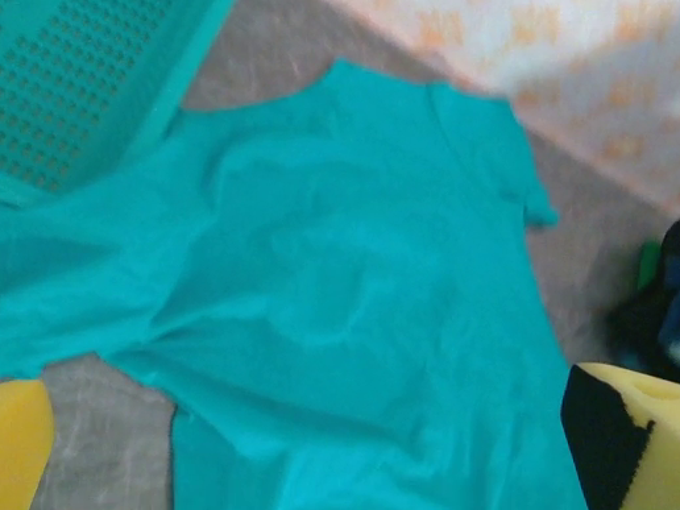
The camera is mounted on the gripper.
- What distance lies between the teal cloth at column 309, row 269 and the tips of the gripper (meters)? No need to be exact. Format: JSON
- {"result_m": 0.32}
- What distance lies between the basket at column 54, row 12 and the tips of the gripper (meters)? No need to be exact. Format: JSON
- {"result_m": 0.40}
